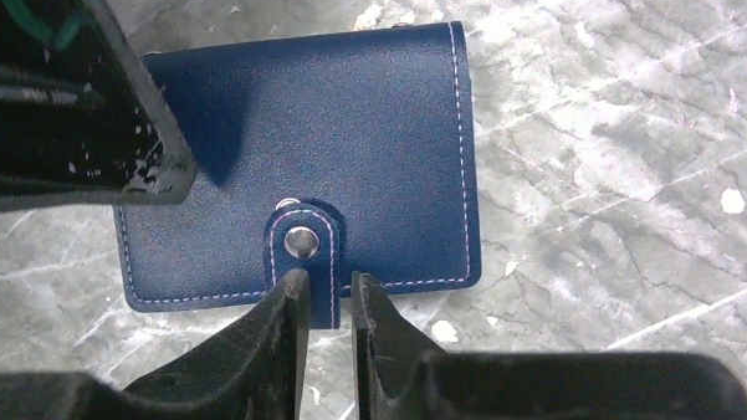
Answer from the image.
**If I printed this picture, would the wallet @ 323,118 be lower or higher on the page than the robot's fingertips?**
Higher.

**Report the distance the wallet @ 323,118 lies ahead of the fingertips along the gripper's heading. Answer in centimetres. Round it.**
4cm.

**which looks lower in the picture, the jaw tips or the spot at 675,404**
The spot at 675,404.

